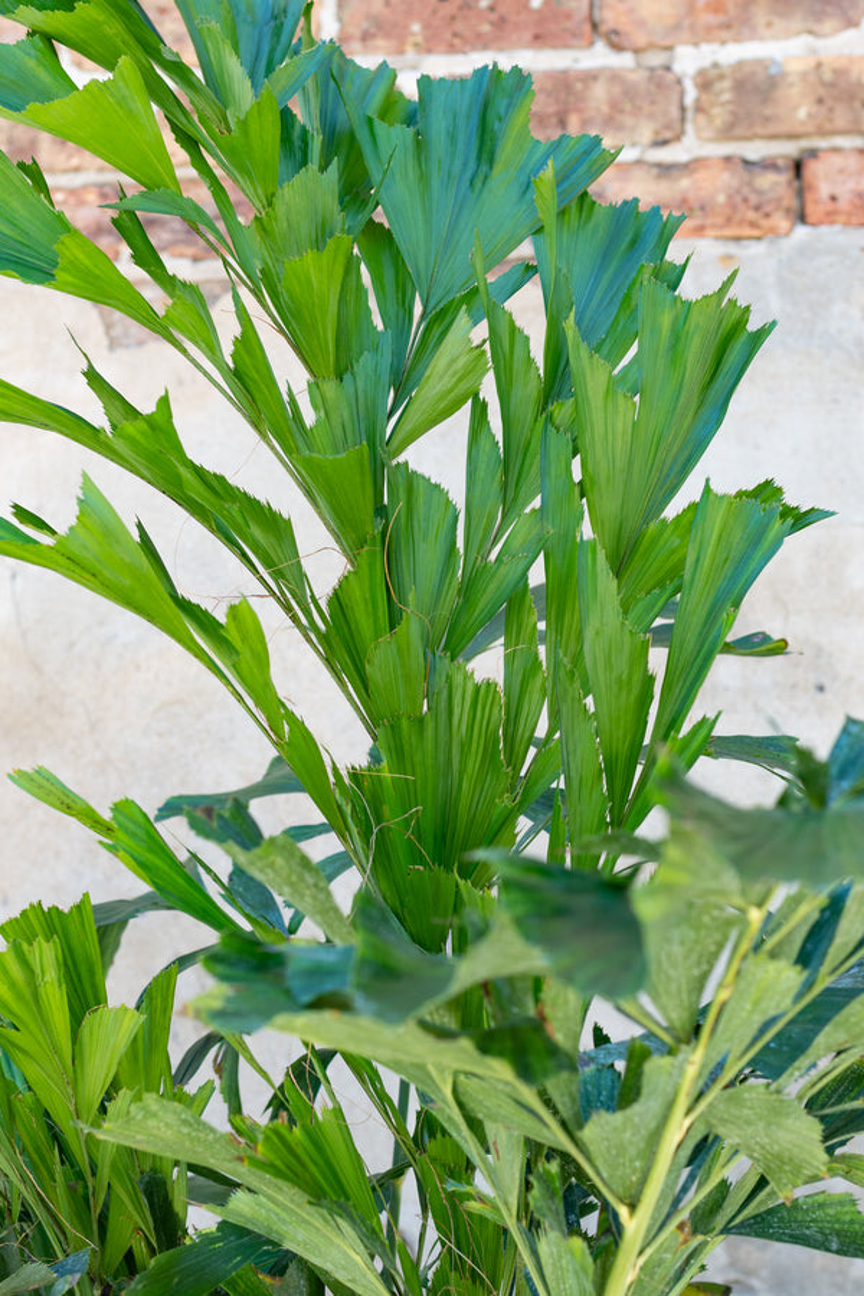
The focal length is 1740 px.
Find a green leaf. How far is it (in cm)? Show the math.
Pixel: (559, 558)
Edges: (550, 425), (553, 722)
Apparent span = √((553 - 550)² + (722 - 425)²) = 297 px
Physical span ≈ 20.6 cm
Depth = focal length × physical span / apparent span = 1740 × 20.6 / 297 = 120.7 cm
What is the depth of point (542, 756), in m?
1.229
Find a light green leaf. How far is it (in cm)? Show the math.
Pixel: (516, 406)
Edges: (478, 254), (524, 507)
Apparent span = √((524 - 478)² + (507 - 254)²) = 257 px
Physical span ≈ 18.4 cm
Depth = focal length × physical span / apparent span = 1740 × 18.4 / 257 = 124.6 cm
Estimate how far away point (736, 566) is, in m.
1.150
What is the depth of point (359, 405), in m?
1.225
